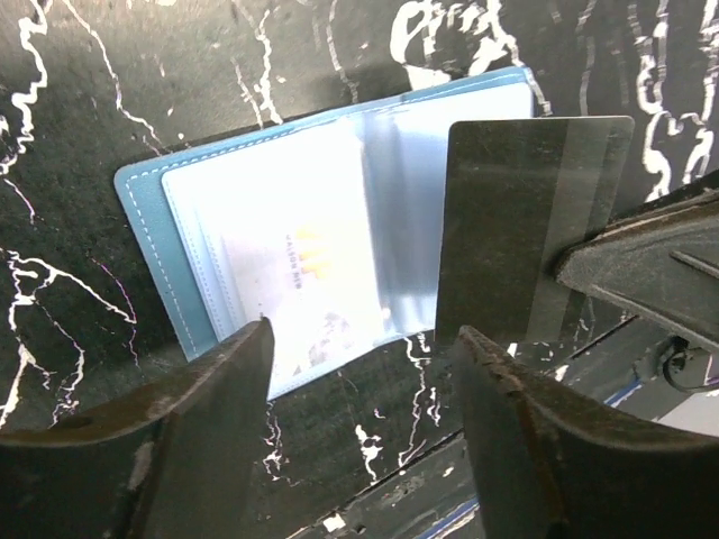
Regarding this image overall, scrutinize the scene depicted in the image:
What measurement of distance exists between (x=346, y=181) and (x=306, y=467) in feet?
0.451

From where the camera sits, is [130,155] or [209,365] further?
[130,155]

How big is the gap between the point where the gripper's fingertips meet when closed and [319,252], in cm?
4.1

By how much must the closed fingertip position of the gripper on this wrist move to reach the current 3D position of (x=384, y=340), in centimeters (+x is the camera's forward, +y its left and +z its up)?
(6.2, -1.1, -1.2)

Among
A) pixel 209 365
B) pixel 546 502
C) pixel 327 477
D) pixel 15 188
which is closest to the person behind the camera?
pixel 546 502

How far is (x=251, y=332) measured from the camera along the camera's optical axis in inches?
5.31

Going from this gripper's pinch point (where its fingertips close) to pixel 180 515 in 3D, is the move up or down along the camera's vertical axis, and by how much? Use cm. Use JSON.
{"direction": "down", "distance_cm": 2.3}

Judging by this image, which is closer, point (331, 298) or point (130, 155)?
point (130, 155)

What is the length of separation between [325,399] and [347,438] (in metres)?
0.030

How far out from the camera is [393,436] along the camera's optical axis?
0.249 m

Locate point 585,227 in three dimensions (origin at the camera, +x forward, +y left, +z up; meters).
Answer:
(0.153, -0.072, 0.013)

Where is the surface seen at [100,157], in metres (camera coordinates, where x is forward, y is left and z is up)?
(0.143, 0.076, 0.033)

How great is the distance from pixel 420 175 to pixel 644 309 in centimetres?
9.0

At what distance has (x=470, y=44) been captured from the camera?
0.189m

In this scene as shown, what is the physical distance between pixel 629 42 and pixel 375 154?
15.2cm

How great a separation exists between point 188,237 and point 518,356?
199 millimetres

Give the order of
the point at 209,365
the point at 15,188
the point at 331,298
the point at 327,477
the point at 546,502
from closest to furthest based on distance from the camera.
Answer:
the point at 546,502 < the point at 209,365 < the point at 15,188 < the point at 331,298 < the point at 327,477

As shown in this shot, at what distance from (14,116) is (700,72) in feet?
1.051

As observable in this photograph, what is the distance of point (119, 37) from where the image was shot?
135 millimetres

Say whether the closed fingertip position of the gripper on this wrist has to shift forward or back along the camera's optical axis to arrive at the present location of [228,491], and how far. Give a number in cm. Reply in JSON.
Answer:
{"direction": "back", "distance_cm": 3.8}

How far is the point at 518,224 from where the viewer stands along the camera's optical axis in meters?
0.152

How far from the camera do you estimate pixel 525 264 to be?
160mm

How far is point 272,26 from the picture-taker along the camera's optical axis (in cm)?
15.3

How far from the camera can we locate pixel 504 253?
15.8 centimetres

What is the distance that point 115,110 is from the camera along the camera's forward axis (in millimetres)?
141

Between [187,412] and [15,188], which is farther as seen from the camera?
[15,188]

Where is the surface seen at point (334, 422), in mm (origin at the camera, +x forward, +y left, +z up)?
(226, 12, -71)
